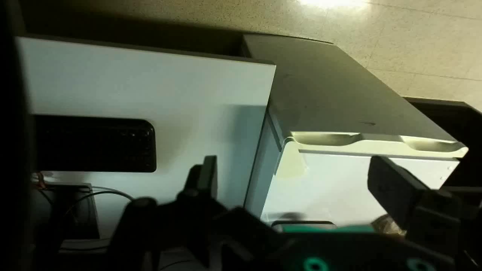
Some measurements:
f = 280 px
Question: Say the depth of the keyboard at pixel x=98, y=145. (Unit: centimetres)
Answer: That's 75.2 cm.

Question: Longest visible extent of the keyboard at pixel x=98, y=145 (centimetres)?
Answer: I'd guess 31.0 cm.

